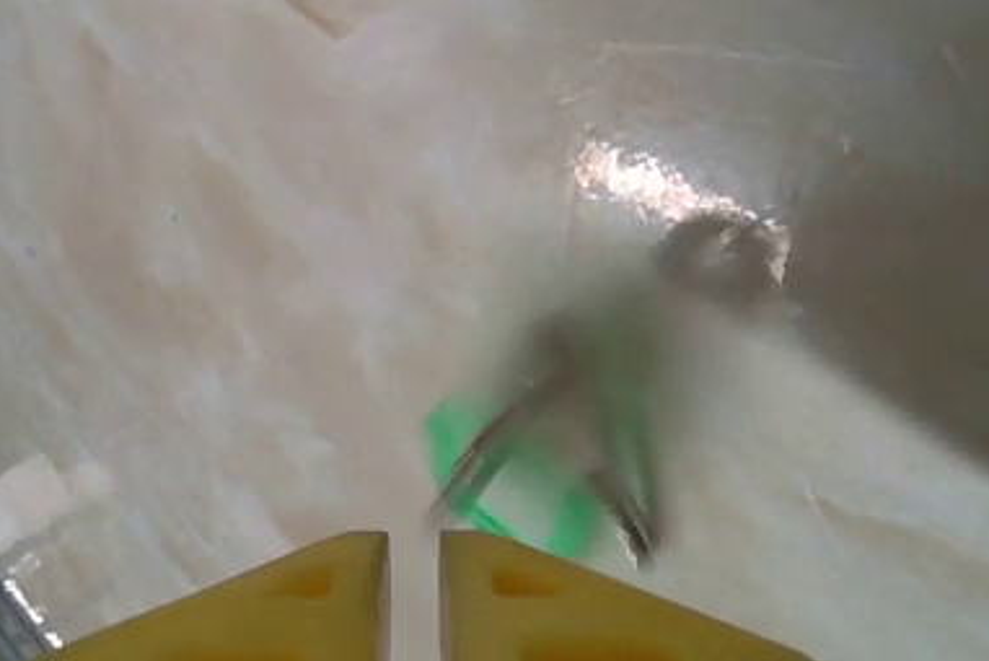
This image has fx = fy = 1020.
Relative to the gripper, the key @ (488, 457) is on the right.
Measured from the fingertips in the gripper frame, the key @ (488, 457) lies 0.011 m to the right, 0.023 m down and 0.044 m forward.
